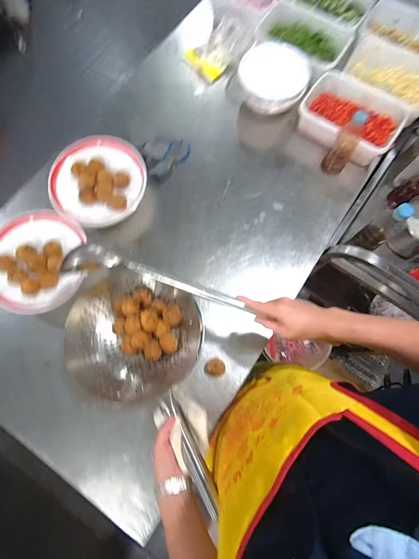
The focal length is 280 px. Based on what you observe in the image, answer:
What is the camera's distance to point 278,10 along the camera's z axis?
34.43 inches

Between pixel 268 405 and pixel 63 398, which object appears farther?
pixel 63 398

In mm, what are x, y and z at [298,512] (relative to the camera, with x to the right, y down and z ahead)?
(69, 182, 217)

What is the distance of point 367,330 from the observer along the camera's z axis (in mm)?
422

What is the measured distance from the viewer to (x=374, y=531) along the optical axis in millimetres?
159

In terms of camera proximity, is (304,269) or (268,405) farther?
(304,269)

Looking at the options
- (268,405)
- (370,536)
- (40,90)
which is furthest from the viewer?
(40,90)

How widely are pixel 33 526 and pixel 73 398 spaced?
40.85 inches

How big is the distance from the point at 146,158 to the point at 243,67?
14.64 inches

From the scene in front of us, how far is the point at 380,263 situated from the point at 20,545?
1691 mm

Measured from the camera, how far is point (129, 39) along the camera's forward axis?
1.96m

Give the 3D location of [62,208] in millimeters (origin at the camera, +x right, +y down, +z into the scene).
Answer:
(-375, -182, 721)

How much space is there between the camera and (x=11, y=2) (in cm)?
189.2

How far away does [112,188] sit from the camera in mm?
737

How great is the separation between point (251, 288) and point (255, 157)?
15.62 inches

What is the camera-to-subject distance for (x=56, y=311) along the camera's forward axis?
70.1 cm

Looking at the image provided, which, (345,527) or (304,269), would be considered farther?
(304,269)

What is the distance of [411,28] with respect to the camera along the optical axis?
2.980 feet

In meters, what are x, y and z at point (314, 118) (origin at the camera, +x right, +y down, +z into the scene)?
(0.291, -0.443, 0.783)

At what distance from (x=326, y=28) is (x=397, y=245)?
699mm

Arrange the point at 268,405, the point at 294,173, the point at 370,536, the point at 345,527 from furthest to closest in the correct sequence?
the point at 294,173 → the point at 268,405 → the point at 345,527 → the point at 370,536

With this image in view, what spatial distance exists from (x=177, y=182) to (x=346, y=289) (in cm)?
70.4

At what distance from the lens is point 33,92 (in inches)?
70.04
